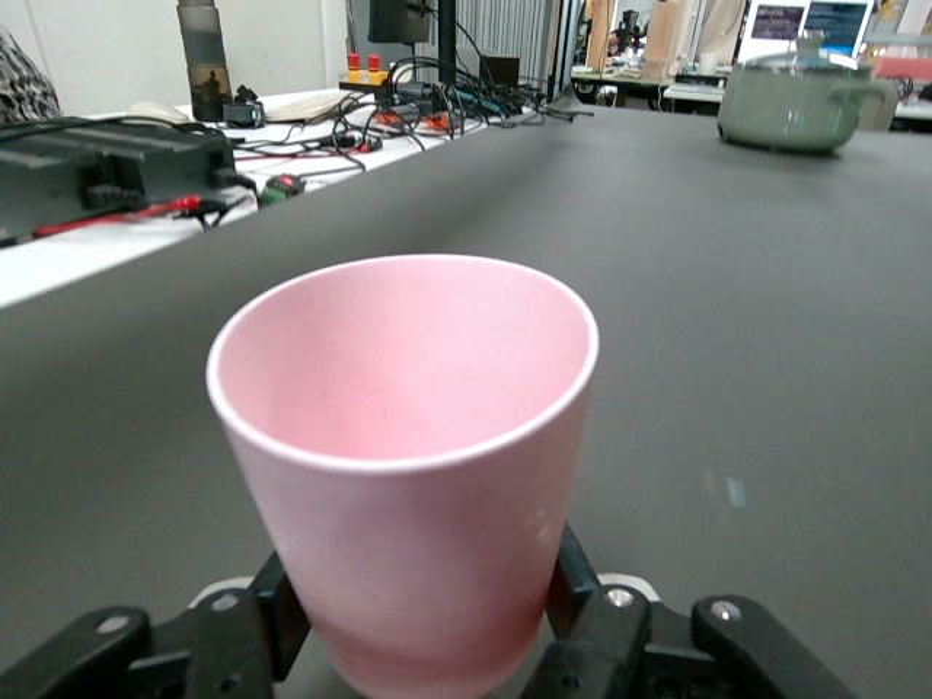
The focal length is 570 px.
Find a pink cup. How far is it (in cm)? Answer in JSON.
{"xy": [409, 466], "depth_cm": 7.5}
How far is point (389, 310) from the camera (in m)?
0.132
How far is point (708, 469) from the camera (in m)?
0.249
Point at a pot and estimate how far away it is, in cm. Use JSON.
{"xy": [800, 102], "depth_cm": 98.8}
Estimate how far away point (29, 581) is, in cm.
18.4
